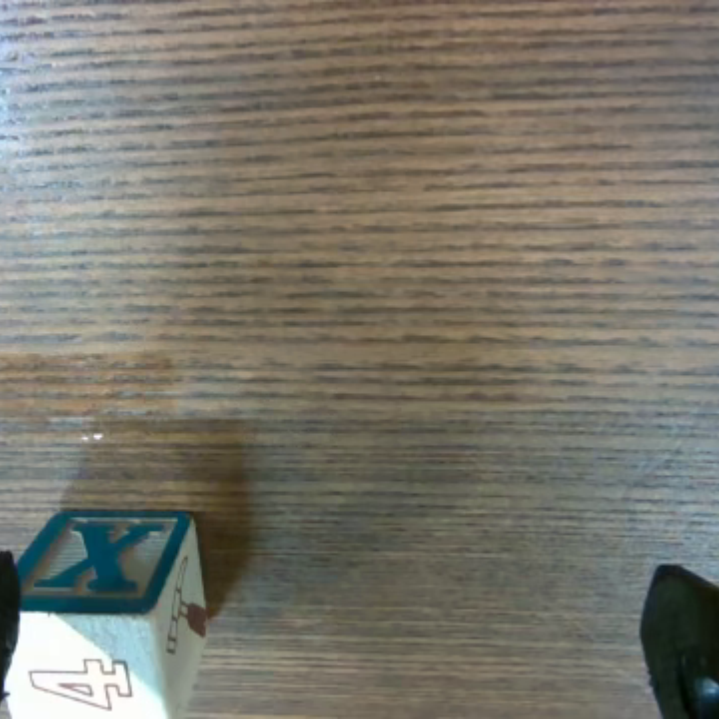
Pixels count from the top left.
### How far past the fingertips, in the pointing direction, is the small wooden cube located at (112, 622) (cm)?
0.5

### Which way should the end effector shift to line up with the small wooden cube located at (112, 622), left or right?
left

